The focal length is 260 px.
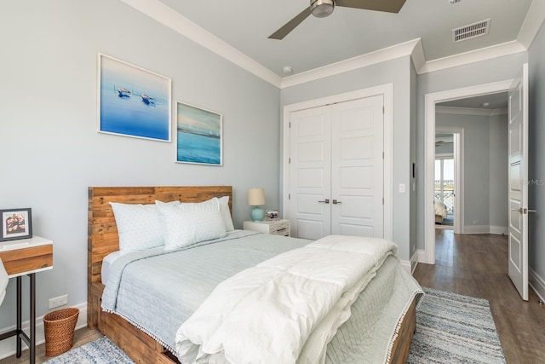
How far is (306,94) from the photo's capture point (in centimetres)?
420

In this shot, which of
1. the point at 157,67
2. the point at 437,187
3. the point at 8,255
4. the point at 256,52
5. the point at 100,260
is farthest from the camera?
the point at 437,187

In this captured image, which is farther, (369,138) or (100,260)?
(369,138)

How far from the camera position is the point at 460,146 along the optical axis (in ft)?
20.3

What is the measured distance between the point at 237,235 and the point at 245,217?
1.12m

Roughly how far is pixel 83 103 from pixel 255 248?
1.81 m

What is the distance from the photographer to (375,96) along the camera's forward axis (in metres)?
3.57

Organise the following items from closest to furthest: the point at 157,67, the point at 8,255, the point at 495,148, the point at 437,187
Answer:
the point at 8,255 < the point at 157,67 < the point at 495,148 < the point at 437,187

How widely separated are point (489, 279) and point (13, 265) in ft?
14.9

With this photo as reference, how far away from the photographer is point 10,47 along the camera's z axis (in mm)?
1775

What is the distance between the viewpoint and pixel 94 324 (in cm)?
209

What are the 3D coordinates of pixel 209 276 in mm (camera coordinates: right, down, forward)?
(-353, 533, 1490)

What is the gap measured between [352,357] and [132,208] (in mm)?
1905

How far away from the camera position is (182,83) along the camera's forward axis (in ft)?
9.43

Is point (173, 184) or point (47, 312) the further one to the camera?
point (173, 184)

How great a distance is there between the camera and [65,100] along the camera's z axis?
2.02 metres

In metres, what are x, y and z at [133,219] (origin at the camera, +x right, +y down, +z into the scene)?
(-1.12, 0.30, 2.12)

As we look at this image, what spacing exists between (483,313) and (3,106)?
407 centimetres

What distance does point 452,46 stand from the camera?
332 centimetres

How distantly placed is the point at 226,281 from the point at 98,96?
195 centimetres

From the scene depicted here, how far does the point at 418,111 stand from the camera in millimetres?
3883

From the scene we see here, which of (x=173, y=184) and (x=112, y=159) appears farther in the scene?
(x=173, y=184)

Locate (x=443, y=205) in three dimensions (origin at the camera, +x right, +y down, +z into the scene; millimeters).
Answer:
(4673, 653, 7227)
